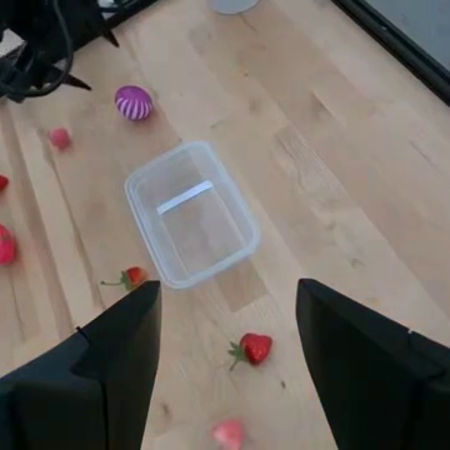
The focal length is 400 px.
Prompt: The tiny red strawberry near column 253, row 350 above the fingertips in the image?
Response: No

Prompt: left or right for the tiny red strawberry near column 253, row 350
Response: Right

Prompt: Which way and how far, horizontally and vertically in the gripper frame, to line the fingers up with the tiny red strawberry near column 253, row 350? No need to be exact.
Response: Right 6 centimeters / down 21 centimeters

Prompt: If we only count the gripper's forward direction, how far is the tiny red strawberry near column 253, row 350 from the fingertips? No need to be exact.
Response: About 25 centimeters

